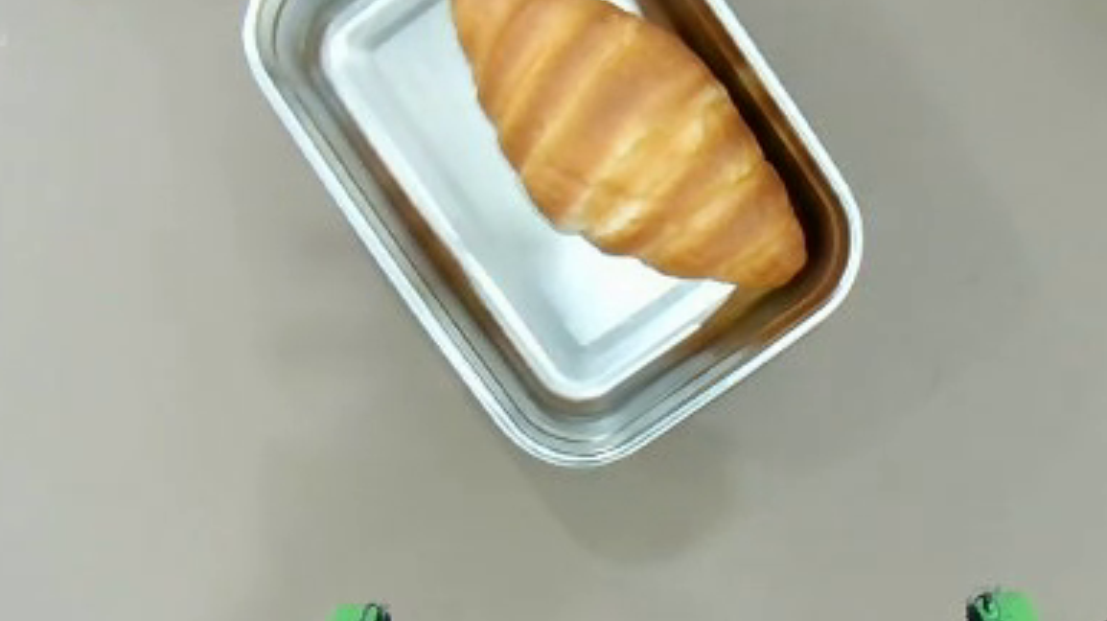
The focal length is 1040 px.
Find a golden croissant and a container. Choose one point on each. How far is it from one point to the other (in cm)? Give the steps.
Golden croissant: pixel (625, 136), depth ≈ 31.1 cm
Container: pixel (585, 352), depth ≈ 36.5 cm
Offset across the image ≈ 6.8 cm
Depth offset = 36.5 - 31.1 = 5.4 cm
Total distance = √(offset across the image² + depth offset²) = √(6.8² + 5.4²) = 8.7 cm
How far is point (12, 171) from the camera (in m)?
0.345
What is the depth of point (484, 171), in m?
0.354
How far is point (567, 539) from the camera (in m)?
0.375
